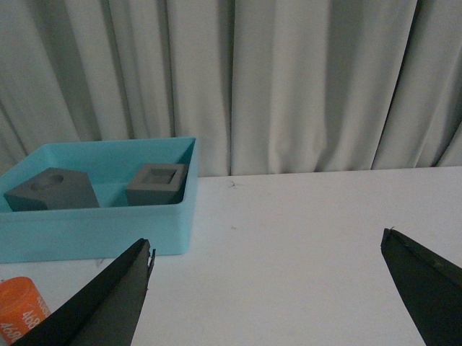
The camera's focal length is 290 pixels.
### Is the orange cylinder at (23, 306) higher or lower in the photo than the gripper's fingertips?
Lower.

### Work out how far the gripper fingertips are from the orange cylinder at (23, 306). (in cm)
31.0 centimetres.

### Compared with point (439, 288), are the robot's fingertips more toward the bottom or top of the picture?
Top.

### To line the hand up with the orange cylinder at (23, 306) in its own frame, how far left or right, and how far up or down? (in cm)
22.0 centimetres to the left and 19.0 centimetres down.

